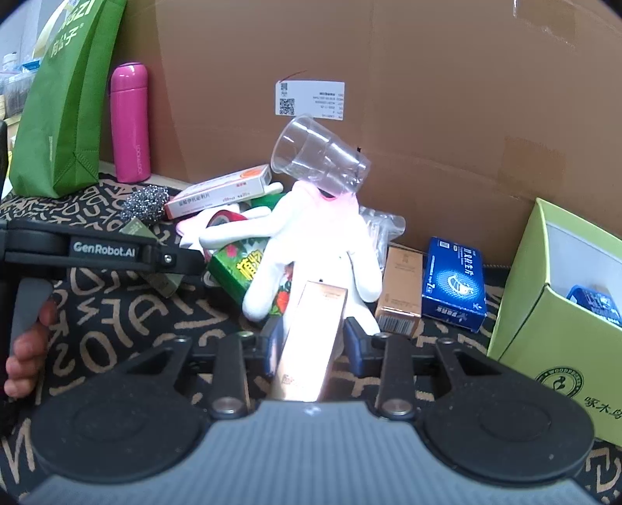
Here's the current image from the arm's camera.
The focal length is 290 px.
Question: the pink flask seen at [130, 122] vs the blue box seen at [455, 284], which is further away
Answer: The pink flask is the farther one.

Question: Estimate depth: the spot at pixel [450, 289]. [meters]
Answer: Roughly 0.214 m from the viewpoint.

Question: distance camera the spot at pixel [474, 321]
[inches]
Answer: Somewhere near 7.8 in.

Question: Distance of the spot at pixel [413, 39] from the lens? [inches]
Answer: It's 8.1 in away.

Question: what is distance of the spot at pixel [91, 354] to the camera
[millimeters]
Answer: It's 136 mm away.

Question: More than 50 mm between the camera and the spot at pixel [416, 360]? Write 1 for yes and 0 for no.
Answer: 1

